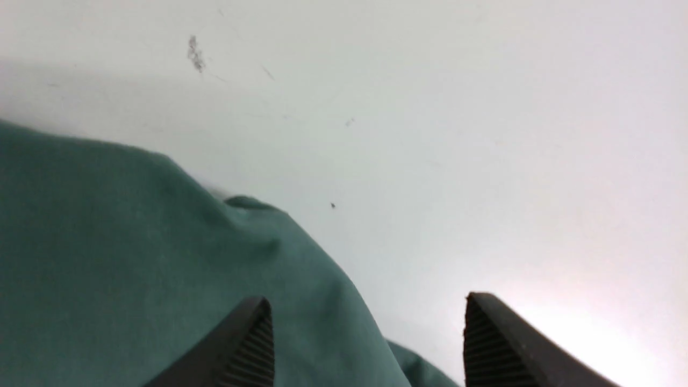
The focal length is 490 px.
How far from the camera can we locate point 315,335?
0.261m

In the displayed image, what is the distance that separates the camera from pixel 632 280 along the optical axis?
313mm

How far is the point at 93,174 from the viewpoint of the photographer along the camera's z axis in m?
0.247

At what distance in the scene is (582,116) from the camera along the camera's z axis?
318mm

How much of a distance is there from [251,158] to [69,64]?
104 mm

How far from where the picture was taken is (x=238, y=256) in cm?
25.7

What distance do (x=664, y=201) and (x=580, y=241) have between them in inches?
2.76

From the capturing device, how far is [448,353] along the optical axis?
28.2 cm

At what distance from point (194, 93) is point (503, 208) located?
0.192 metres

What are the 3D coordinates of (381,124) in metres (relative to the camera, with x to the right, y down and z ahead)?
(0.016, -0.046, 0.288)

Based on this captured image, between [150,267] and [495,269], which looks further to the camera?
[495,269]

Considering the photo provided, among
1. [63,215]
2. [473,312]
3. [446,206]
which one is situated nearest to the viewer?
[473,312]

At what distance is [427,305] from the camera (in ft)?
0.926

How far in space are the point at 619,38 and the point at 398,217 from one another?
0.200 metres

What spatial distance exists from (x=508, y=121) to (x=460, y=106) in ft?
0.106

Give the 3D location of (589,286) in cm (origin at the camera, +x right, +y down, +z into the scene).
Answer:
(14.7, 5.3, 30.6)

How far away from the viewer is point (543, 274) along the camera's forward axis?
0.300 meters

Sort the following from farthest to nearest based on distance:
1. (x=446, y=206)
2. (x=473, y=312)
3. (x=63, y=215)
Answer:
(x=446, y=206) → (x=63, y=215) → (x=473, y=312)

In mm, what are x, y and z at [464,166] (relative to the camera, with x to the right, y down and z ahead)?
(67, -22, 296)

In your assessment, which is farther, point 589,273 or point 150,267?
point 589,273

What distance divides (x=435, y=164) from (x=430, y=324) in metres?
0.094

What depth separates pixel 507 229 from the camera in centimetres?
29.8

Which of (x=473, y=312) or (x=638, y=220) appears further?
(x=638, y=220)
